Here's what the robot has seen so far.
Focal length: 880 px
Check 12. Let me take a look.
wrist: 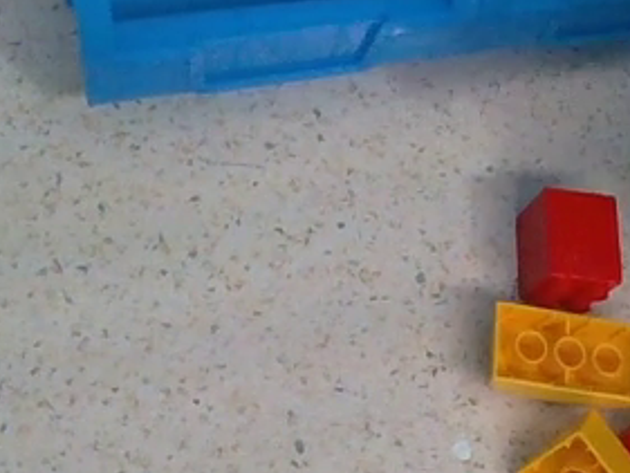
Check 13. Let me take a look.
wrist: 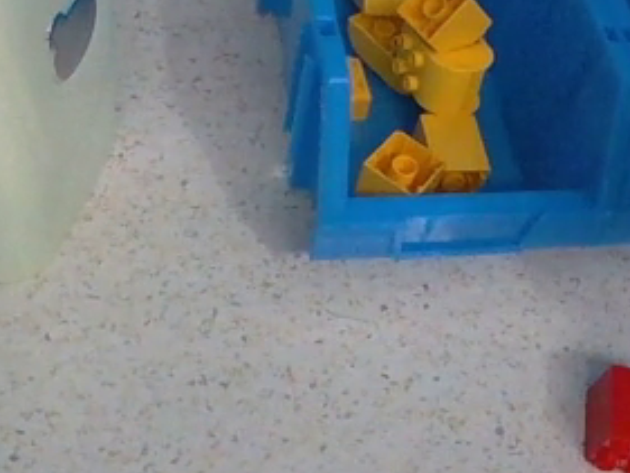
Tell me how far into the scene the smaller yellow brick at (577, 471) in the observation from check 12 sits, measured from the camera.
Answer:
32.6 cm
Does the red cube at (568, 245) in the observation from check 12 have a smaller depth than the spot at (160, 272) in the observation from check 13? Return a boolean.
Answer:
true
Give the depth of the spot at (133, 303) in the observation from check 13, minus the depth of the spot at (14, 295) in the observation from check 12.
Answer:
9.6 cm
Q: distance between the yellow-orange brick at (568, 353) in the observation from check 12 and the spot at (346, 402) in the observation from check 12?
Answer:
9.0 cm
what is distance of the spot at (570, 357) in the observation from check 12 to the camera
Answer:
34.0 cm
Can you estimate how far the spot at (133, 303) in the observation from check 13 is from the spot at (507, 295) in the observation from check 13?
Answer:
19.2 cm
